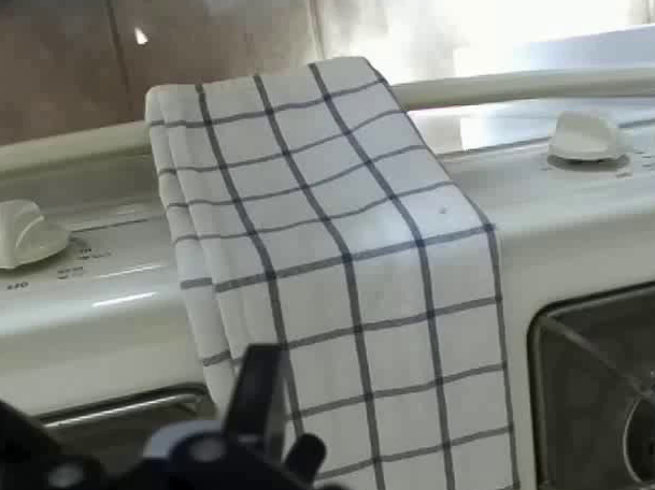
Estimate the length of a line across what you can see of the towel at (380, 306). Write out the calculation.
Actual size ≈ 15.8 cm
Endpoints: (195, 342), (500, 284)
Apparent size = sqrt((500 - 195)^2 + (342 - 284)^2) = 310 px
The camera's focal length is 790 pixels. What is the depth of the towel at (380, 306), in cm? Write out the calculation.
Distance from the camera = focal length * actual size / apparent size = 790 * 15.8 / 310 = 40.3 cm
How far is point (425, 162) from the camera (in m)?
0.44
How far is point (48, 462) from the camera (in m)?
0.11
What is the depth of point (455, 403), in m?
0.42
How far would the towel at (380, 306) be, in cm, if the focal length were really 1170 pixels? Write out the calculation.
Distance from the camera = focal length * actual size / apparent size = 1170 * 15.8 / 310 = 59.6 cm
